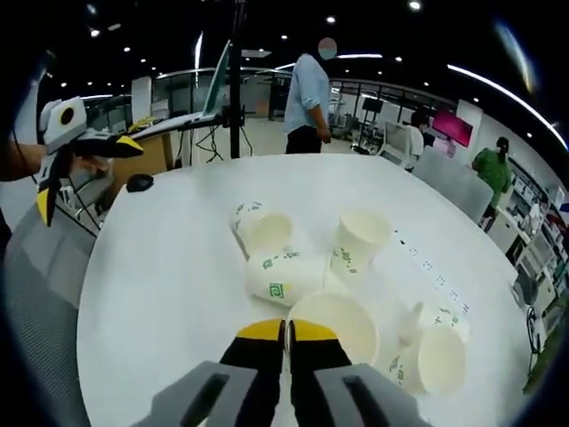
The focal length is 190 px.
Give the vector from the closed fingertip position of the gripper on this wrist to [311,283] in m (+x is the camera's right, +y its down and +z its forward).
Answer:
(0.014, -0.004, 0.044)

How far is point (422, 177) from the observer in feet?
2.409

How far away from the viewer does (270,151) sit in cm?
321.6

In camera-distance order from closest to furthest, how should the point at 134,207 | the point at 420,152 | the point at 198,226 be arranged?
the point at 198,226, the point at 134,207, the point at 420,152

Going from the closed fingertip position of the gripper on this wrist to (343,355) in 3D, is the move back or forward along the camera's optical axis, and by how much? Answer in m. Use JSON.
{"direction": "back", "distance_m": 0.065}

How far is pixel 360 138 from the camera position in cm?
440.5

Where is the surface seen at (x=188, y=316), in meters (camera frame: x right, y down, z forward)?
(-0.114, 0.102, 0.182)

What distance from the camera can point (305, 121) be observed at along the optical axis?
41.35 inches

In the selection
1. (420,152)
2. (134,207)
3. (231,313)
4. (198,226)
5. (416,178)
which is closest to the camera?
(231,313)

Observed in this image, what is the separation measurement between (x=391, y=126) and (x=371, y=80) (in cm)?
465.7

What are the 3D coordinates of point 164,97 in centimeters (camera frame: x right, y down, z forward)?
(-406.0, -446.3, 413.9)

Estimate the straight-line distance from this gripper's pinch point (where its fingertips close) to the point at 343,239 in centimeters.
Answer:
12.2

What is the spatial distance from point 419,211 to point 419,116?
6.016 ft

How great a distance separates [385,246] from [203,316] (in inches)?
12.57

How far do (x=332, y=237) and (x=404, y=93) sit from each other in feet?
20.738

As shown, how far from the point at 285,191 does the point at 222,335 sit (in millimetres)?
339

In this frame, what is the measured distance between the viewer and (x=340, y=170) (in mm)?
604

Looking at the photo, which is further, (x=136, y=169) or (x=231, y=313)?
(x=136, y=169)

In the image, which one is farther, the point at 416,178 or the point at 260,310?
the point at 416,178

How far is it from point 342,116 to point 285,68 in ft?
8.495

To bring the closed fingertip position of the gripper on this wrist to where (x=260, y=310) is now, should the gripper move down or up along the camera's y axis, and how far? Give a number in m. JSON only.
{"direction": "down", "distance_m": 0.040}

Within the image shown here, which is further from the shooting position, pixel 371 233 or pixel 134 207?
pixel 134 207

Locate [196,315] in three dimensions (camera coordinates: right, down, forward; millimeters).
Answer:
(-104, 101, 186)

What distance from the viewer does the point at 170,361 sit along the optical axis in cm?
13.4

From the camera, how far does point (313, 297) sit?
12.8 centimetres

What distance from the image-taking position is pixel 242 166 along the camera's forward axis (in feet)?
1.757

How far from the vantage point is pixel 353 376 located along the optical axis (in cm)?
4.7
